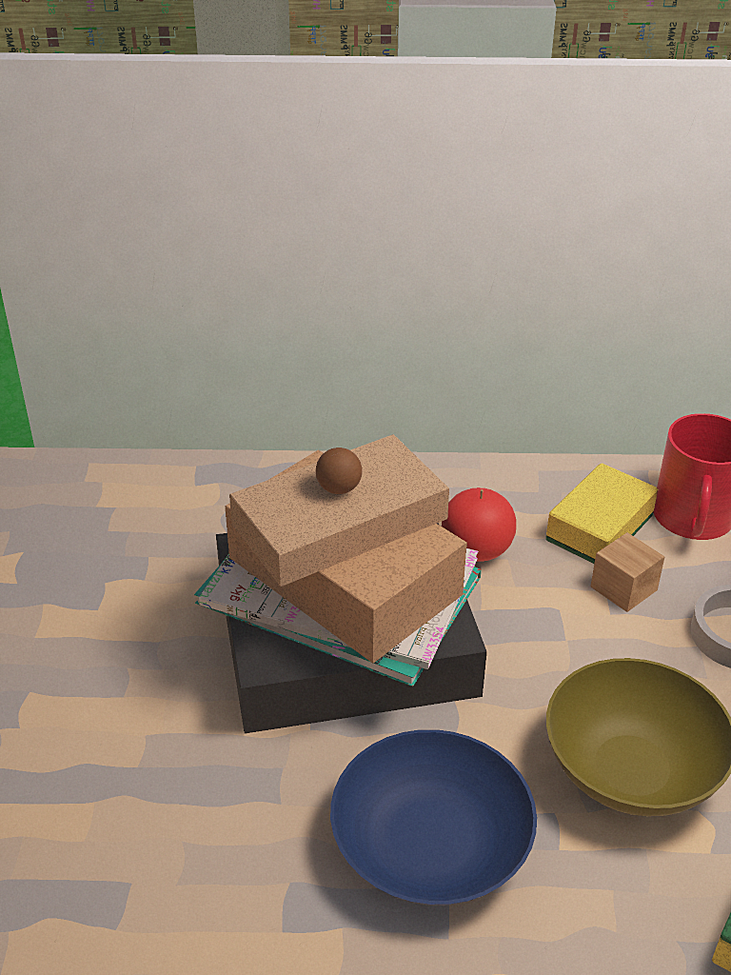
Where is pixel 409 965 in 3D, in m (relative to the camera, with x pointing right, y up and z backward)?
(0.033, -0.356, -0.894)

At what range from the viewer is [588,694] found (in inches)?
41.74

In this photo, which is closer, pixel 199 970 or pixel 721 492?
pixel 199 970

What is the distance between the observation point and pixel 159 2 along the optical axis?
3527 millimetres

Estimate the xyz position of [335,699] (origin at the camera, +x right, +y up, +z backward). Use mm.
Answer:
(-26, -186, -1054)

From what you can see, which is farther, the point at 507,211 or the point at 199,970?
the point at 507,211

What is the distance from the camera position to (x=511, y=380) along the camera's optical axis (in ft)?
5.046

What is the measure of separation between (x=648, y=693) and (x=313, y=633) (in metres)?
0.303

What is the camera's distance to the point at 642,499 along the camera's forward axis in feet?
4.106

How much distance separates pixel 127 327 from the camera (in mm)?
1494

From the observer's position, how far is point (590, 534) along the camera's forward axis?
1212mm

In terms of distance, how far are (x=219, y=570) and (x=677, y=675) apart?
42.0 centimetres

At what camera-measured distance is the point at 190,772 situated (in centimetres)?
102.8

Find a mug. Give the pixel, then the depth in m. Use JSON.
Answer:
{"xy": [695, 482], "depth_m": 1.217}

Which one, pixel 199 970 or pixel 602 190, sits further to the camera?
pixel 602 190

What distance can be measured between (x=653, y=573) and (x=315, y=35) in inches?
112.70

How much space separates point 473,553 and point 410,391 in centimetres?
47.1

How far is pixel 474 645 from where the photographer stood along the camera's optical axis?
3.477 feet

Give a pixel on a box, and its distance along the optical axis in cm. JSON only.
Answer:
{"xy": [338, 524], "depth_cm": 99.8}
